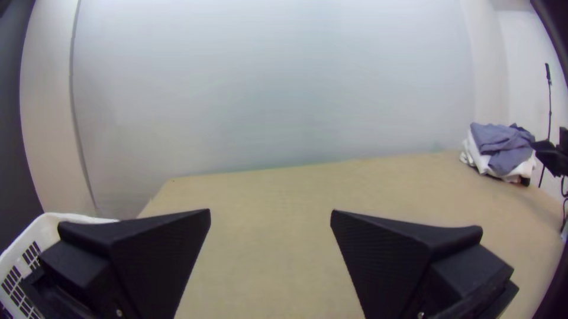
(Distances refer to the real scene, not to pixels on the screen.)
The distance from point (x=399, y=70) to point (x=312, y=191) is 0.57 meters.
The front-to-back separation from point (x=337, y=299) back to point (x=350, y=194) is 0.19 meters.
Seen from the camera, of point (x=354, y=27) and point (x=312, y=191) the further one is point (x=354, y=27).
